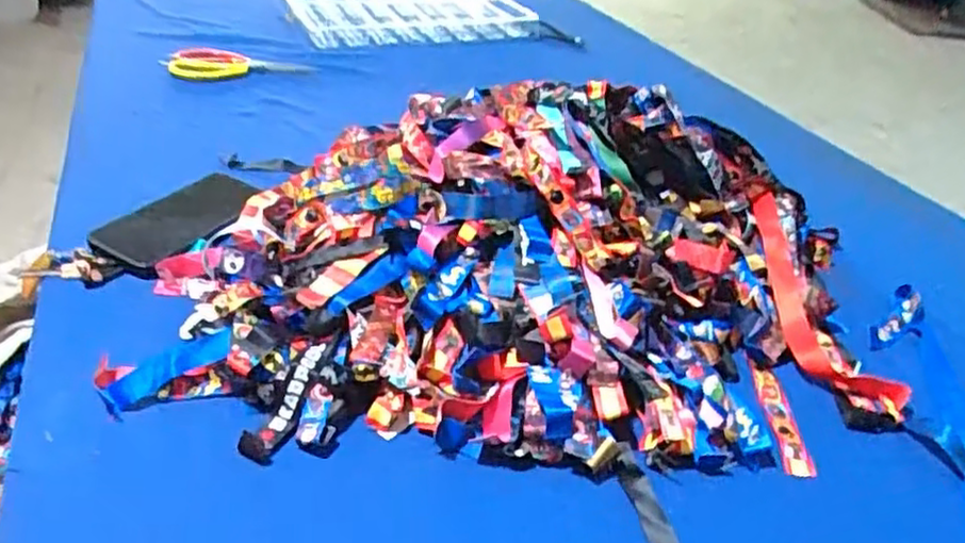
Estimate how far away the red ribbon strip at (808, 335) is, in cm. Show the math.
Opposite edges: (751, 206), (902, 420)
Actual size ~ 23.2 cm
Size in the image = sqrt((902 - 751)**2 + (420 - 206)**2) = 262 px
Focal length ~ 730 px
Distance from the camera = focal length * actual size / size in the image = 730 * 23.2 / 262 = 64.6 cm
